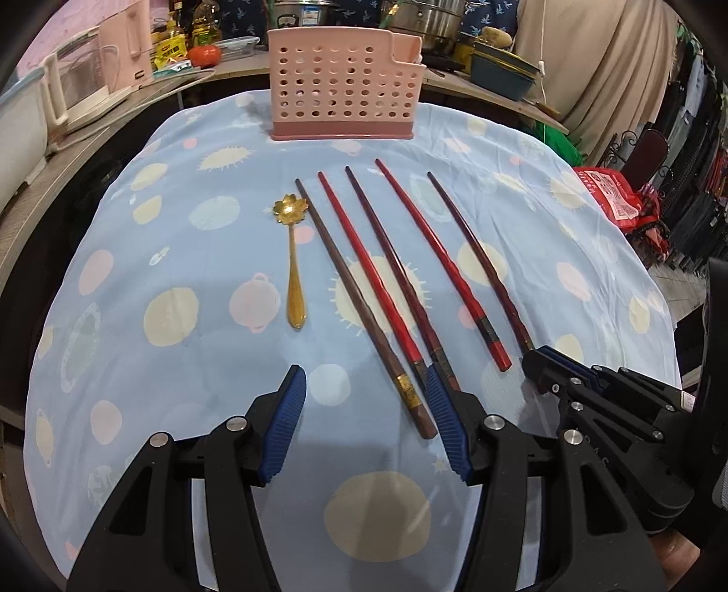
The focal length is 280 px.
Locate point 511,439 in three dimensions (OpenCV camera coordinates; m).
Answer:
(0.043, 0.042, 0.066)

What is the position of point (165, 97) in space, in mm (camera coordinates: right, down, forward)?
(-309, -308, 266)

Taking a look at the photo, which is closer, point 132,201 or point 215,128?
point 132,201

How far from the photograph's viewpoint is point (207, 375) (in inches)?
5.58

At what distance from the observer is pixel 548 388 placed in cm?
13.7

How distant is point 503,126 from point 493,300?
363 mm

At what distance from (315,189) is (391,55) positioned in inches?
7.48

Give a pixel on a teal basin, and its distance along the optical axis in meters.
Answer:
[500,73], 0.536 meters

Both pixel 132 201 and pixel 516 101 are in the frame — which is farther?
pixel 516 101

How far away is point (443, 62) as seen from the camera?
62.1 cm

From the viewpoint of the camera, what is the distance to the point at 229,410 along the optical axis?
0.133 meters

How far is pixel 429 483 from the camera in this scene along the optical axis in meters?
0.122

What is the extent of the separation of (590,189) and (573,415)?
40.91 inches

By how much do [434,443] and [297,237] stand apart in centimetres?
17.2

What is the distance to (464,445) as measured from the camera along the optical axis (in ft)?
0.230

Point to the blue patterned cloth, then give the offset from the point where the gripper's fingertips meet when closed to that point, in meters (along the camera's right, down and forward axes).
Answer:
[136,254], offset (-0.194, -0.069, 0.048)

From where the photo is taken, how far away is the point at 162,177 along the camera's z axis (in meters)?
0.239

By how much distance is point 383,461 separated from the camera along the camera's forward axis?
12.8 cm

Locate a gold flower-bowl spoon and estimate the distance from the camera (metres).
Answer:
(293, 254), 0.199 metres

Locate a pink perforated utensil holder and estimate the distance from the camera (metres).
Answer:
(345,86), 0.257 metres

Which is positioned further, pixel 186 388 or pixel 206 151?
pixel 206 151

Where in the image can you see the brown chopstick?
(355, 293)
